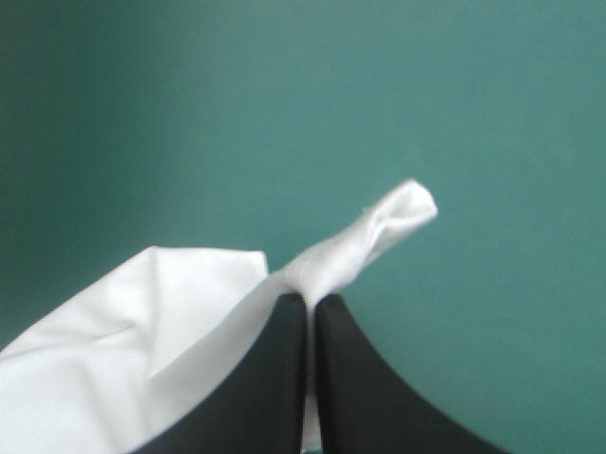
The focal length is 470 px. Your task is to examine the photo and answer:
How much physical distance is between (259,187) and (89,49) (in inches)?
4.76

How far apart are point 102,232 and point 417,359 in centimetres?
16.8

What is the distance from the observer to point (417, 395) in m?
0.075

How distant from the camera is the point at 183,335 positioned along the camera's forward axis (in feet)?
0.718

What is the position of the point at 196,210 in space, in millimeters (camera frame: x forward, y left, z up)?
(241, 54, -3)

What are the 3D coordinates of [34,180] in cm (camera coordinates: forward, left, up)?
(23.8, 13.5, 1.3)

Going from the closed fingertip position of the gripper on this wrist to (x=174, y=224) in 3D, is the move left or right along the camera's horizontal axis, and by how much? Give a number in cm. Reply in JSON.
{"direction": "left", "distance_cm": 6.6}

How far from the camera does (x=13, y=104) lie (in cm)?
24.6

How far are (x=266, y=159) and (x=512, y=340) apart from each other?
0.156m

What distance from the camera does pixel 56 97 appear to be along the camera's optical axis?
24.9 centimetres

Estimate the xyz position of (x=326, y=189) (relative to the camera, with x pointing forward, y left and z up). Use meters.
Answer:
(0.249, -0.013, 0.008)

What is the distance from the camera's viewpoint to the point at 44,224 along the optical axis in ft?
0.764

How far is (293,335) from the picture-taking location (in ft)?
0.312

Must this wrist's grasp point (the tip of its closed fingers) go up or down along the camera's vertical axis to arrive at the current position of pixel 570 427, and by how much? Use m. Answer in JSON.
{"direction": "down", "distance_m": 0.077}

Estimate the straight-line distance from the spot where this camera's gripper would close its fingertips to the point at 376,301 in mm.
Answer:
121

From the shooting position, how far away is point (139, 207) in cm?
23.9

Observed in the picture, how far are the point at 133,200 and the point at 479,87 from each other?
0.663ft

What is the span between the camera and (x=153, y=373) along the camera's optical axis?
0.215m

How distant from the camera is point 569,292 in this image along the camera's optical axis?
246 mm

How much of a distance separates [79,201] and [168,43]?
0.325 ft

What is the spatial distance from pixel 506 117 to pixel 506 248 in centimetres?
7.6

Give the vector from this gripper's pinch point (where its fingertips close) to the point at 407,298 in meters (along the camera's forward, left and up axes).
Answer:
(0.116, -0.052, -0.015)
